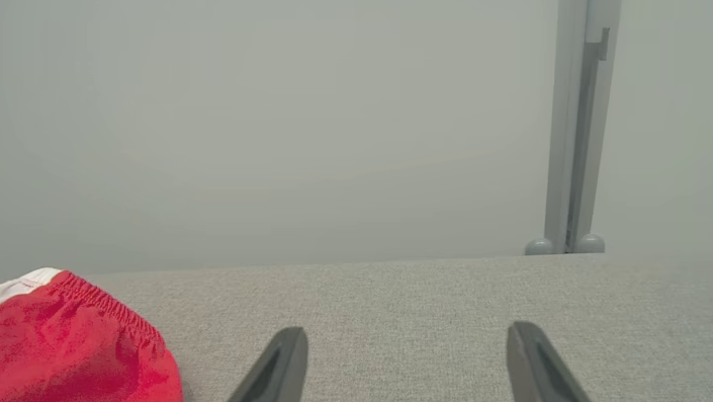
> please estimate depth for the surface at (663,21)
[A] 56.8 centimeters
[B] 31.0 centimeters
A
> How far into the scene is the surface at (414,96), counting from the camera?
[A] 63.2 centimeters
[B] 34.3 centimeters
A
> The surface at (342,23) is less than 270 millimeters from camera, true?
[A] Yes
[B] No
B
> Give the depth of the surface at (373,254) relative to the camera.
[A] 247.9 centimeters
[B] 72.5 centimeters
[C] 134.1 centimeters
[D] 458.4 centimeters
B
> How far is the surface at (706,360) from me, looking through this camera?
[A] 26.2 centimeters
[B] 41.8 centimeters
A
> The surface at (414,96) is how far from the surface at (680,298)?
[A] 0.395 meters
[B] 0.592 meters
A
